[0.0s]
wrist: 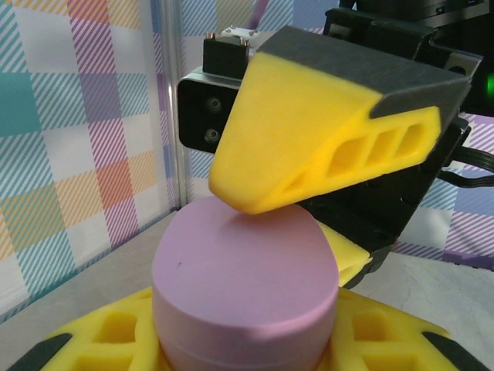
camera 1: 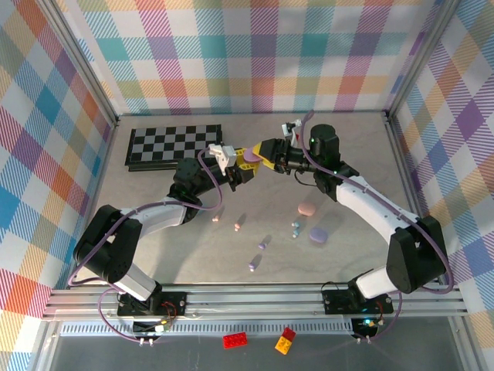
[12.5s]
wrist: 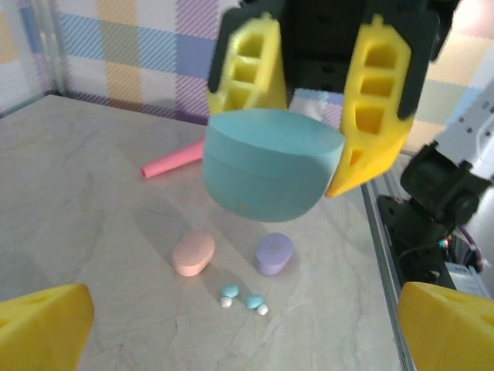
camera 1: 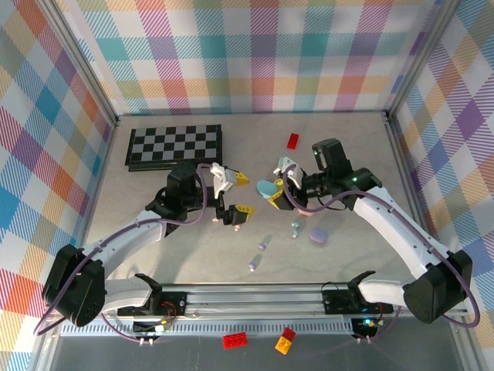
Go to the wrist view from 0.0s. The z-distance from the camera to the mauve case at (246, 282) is 0.06 m.
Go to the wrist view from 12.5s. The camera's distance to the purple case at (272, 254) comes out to 0.38 m.
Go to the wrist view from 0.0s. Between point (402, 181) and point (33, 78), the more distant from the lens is point (33, 78).
